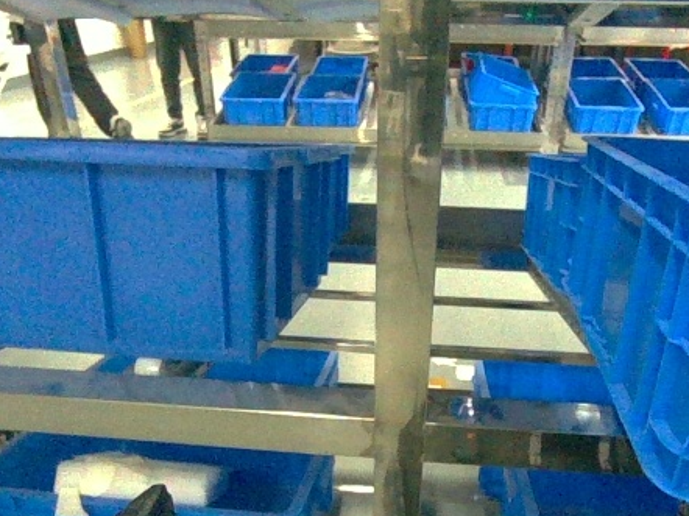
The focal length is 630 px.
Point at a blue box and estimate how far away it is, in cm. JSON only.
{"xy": [141, 248], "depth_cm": 49.7}
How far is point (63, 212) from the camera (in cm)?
48.8
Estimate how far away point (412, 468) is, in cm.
49.5
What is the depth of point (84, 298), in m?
0.516
